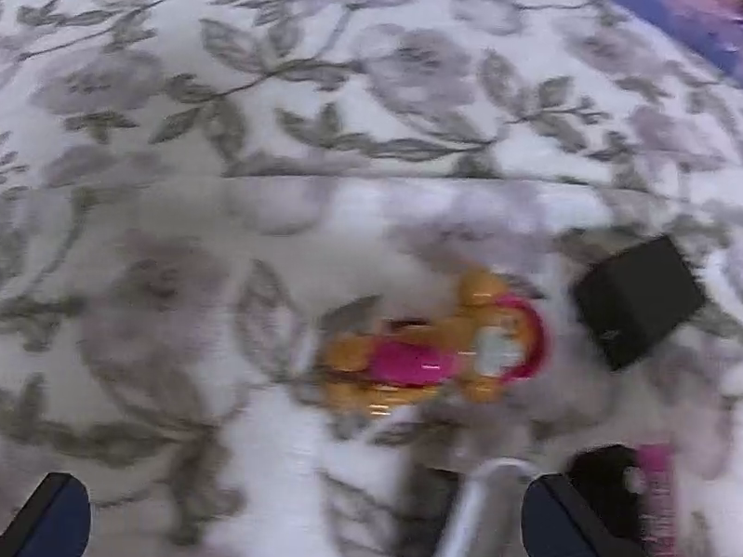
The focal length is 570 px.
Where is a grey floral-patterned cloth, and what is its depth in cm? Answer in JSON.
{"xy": [152, 126], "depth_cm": 26.2}
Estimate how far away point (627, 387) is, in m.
0.21
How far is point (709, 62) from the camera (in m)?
0.29
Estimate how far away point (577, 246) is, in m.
0.24
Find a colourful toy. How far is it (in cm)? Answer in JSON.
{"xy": [492, 344], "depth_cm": 18.4}
